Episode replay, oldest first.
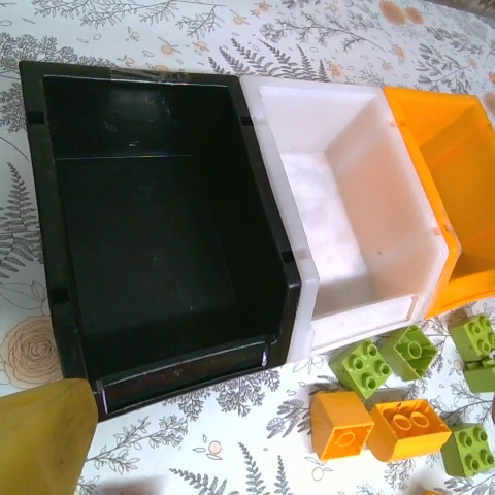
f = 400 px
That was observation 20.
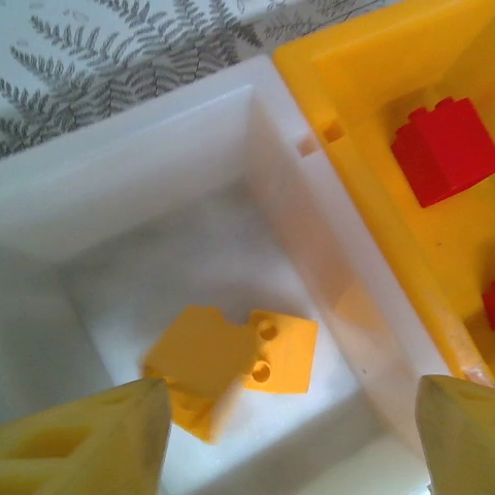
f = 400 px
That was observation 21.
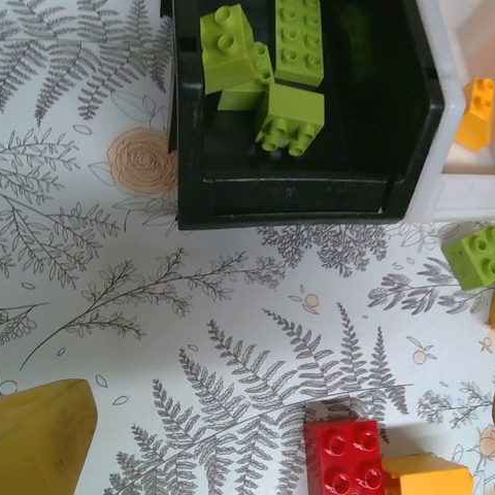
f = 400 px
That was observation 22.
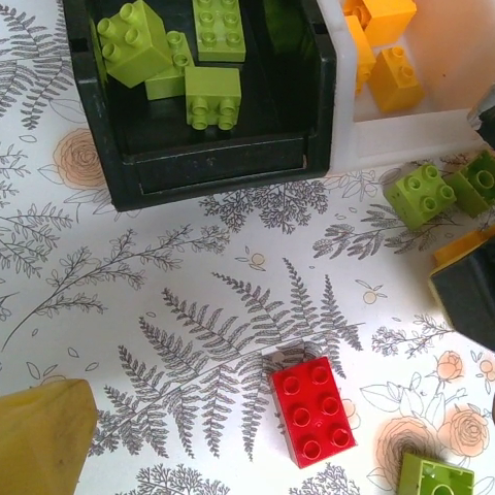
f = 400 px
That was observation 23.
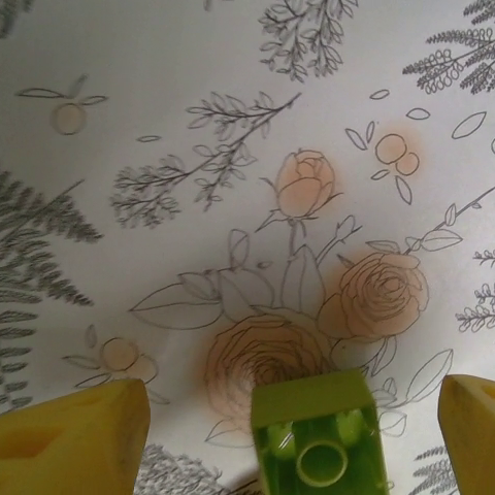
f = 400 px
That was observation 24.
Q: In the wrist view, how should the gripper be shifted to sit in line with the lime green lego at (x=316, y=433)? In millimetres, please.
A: 6 millimeters to the right, 15 millimeters down
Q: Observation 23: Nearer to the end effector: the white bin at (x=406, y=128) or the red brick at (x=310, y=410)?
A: the red brick
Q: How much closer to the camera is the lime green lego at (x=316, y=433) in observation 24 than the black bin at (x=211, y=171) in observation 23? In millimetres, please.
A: 112 millimeters
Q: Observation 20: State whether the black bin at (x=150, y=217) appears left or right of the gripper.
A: left
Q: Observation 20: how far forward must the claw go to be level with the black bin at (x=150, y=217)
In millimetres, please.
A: roughly 188 millimeters
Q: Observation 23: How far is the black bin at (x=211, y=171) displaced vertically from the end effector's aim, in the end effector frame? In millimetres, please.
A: 15 millimeters up
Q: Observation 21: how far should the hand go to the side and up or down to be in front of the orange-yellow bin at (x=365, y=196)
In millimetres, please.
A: 23 millimeters to the right, 31 millimeters up
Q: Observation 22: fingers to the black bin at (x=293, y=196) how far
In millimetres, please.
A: roughly 116 millimeters
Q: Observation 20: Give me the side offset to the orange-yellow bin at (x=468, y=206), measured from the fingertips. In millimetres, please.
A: 173 millimeters to the right
